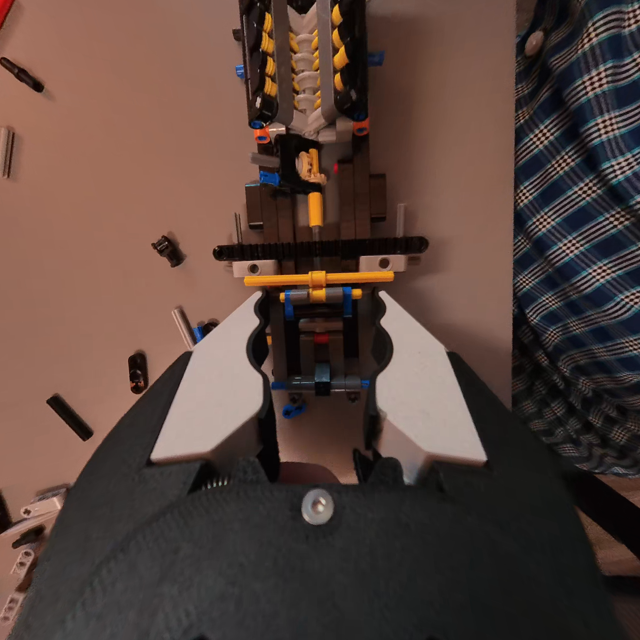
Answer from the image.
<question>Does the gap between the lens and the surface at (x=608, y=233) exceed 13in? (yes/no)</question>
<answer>No.</answer>
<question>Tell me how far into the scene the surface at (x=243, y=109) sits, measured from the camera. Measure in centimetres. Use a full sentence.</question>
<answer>Looking through the camera, the surface at (x=243, y=109) is about 13.9cm away.</answer>
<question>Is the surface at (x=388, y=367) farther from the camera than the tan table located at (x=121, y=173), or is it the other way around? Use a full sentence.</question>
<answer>From the camera's viewpoint, the farther of the surface at (x=388, y=367) and the tan table located at (x=121, y=173) is the tan table located at (x=121, y=173).</answer>
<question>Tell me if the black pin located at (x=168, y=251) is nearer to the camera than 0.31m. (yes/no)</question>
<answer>Yes.</answer>
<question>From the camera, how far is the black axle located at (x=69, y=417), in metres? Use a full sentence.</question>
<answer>Looking through the camera, the black axle located at (x=69, y=417) is about 0.154m away.</answer>
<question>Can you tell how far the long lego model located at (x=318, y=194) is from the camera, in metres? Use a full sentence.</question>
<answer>In camera coordinates, the long lego model located at (x=318, y=194) has a depth of 0.133m.</answer>
